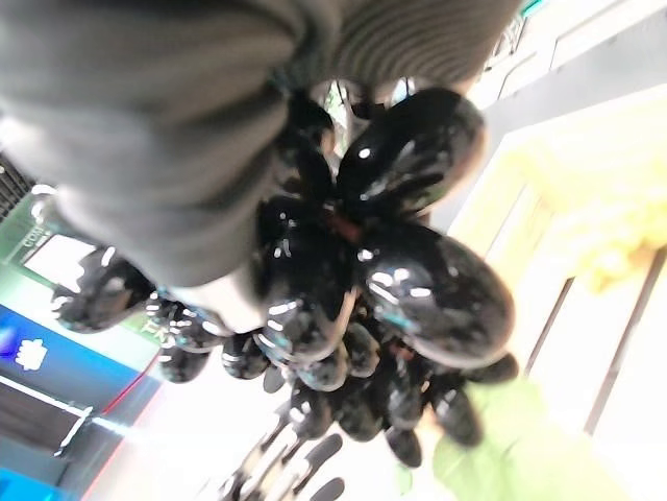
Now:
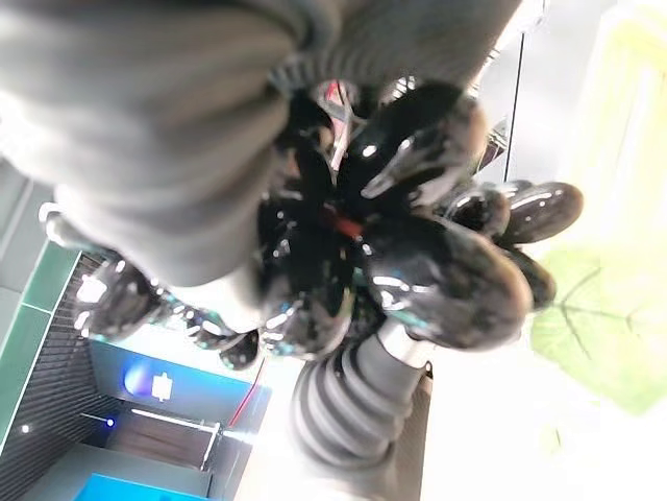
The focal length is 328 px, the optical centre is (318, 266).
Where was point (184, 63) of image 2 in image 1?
on the gripper
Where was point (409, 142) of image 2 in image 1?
moved
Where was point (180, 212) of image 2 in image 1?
on the gripper
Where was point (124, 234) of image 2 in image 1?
on the gripper
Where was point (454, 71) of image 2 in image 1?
on the gripper
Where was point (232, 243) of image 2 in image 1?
on the gripper
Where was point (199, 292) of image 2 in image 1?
on the gripper
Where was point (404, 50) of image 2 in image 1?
on the gripper
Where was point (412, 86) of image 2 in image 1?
on the gripper
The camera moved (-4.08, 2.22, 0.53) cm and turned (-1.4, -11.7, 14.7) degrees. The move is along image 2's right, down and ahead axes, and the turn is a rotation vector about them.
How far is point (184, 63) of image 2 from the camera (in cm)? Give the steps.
Same point in image 1: it moves with the camera, so can't triangulate
Depth ≈ 4.3 cm
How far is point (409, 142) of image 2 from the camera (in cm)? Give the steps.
Same point in image 1: it moved, so can't triangulate
Depth ≈ 7.4 cm
